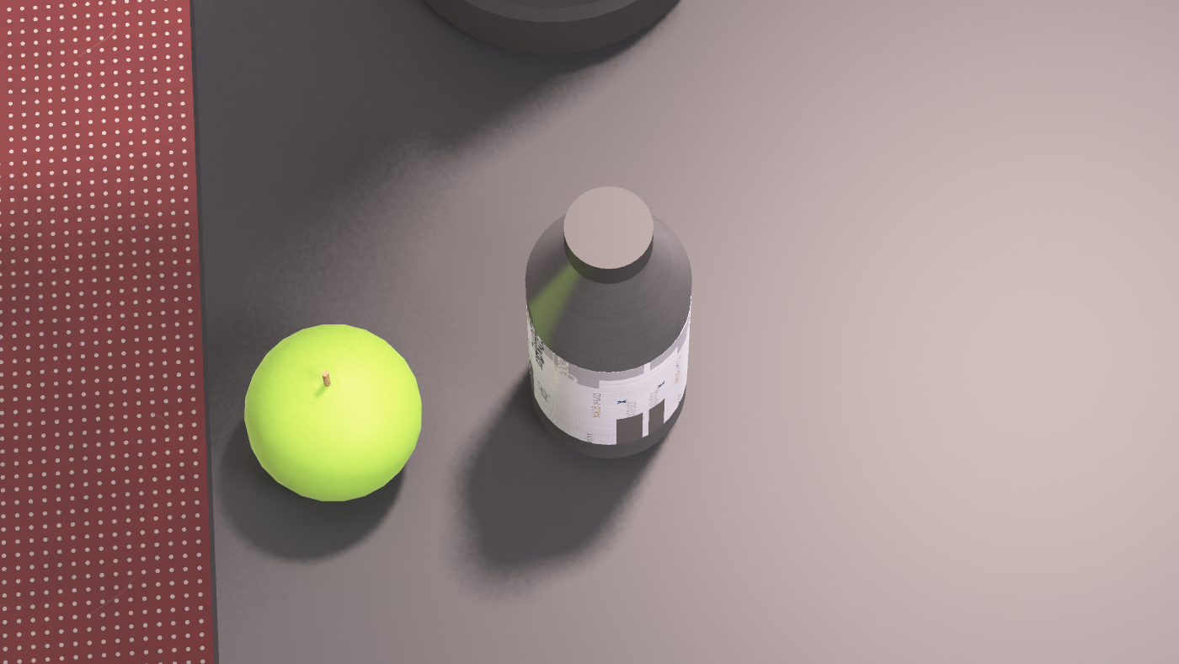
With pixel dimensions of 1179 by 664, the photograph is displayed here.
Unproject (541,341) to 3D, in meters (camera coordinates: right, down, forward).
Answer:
(-0.017, 0.003, 1.241)

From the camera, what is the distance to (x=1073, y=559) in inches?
51.24

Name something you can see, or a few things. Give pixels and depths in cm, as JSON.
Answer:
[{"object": "bottle", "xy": [608, 325], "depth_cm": 121.4}]

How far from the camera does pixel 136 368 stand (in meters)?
2.187

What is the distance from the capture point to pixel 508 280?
1.344 metres

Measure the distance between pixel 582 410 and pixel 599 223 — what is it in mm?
105

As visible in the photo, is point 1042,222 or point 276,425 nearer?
point 276,425

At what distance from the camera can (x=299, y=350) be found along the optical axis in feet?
4.181

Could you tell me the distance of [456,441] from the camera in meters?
1.320

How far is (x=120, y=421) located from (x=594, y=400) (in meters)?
0.956

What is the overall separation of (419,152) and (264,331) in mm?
93

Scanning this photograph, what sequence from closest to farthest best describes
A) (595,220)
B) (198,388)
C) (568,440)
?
(595,220), (568,440), (198,388)

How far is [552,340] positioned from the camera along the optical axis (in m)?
1.229

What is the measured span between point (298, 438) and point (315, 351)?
1.26 inches

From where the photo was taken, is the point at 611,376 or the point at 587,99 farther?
the point at 587,99

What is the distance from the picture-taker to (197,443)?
7.114 feet

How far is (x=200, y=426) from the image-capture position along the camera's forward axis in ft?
7.127

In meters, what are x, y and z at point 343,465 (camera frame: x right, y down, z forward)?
(-0.087, 0.047, 1.267)
